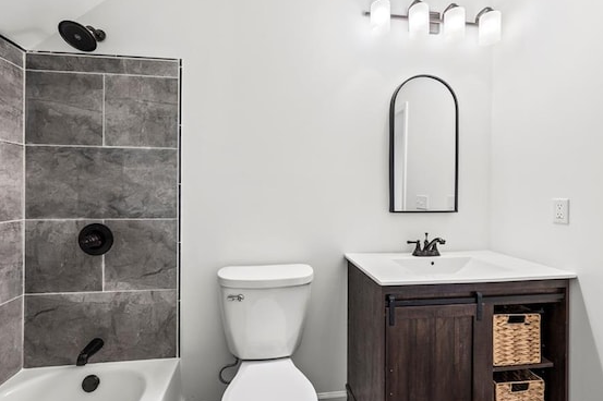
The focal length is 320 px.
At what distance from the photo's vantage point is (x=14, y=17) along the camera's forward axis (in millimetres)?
1320

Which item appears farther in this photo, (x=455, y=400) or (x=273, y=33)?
(x=273, y=33)

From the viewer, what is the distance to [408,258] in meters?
1.69

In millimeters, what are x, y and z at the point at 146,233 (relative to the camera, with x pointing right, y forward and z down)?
(-784, 1604, 167)

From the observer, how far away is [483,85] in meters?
1.92

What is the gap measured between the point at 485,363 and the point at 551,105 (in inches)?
47.5

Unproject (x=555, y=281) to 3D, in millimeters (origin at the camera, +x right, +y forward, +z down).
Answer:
(1089, 1411, 348)

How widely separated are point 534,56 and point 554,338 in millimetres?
1338

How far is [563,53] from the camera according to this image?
1.46 m

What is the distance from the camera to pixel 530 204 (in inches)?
65.2

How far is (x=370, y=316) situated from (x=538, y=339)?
727mm

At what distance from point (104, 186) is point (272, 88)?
3.24 feet

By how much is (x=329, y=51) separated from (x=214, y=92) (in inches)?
26.5

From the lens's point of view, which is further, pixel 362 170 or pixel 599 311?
pixel 362 170

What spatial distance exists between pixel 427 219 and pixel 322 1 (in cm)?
136

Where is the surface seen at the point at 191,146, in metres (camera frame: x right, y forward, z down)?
(-0.57, 1.65, -0.28)

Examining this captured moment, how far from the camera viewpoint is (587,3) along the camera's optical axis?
1.34 meters

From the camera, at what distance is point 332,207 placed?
5.84 ft

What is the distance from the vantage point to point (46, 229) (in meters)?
1.52

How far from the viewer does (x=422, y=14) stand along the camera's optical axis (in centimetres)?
169
